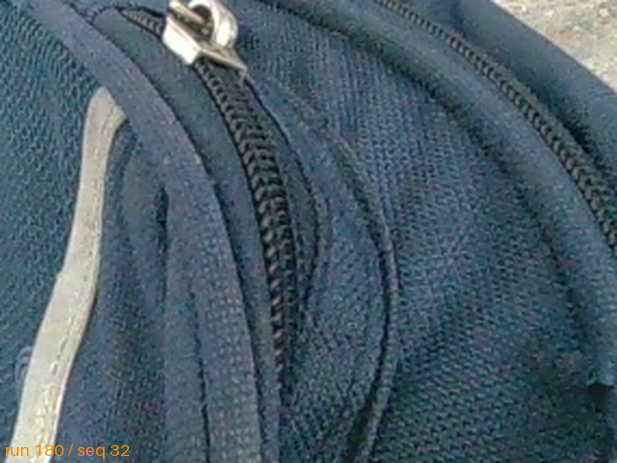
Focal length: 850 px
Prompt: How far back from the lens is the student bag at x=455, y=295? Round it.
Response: Approximately 10cm.

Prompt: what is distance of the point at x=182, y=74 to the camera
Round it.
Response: The depth is 10cm.

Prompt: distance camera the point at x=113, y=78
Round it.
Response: That's 10cm.

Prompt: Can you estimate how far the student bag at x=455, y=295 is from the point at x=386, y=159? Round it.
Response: About 2cm, straight-line.

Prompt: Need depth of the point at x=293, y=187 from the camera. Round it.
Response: That's 10cm.

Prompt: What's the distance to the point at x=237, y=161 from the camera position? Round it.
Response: Looks like 9cm.

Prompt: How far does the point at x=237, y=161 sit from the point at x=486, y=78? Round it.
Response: Close to 4cm.

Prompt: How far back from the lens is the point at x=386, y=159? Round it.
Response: I'd say 11cm.

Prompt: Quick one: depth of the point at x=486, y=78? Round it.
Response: It's 11cm away.

